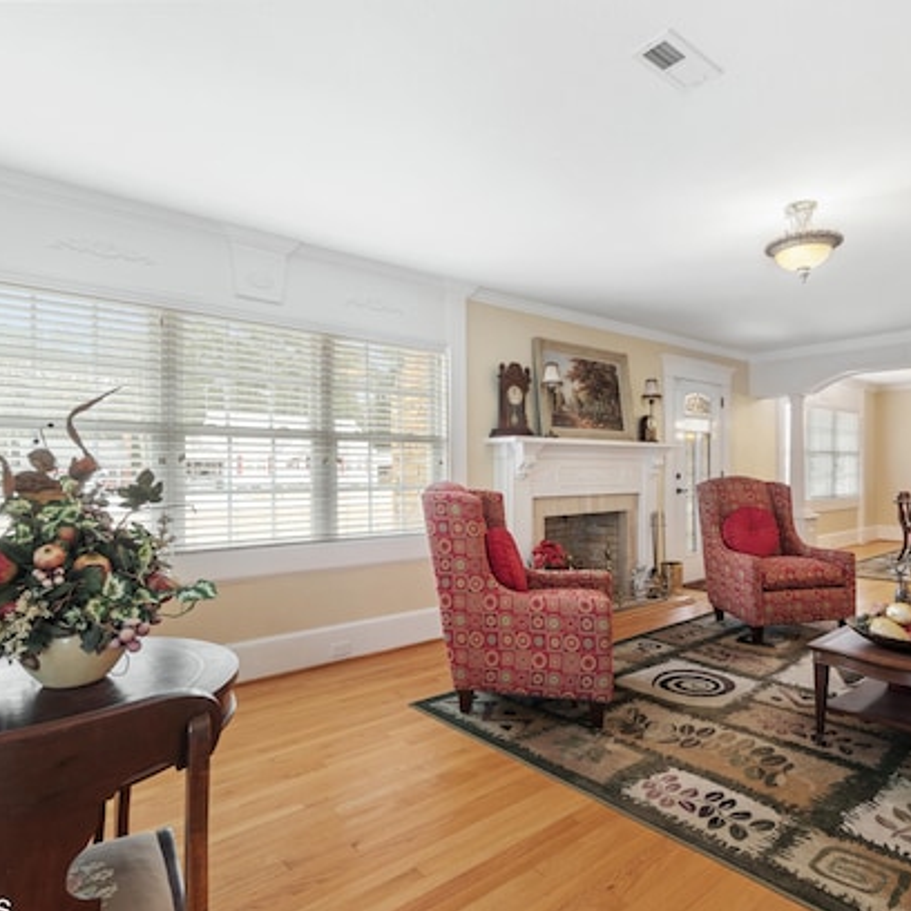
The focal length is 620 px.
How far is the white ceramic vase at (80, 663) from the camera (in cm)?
129.9
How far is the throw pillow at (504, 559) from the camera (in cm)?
310.3
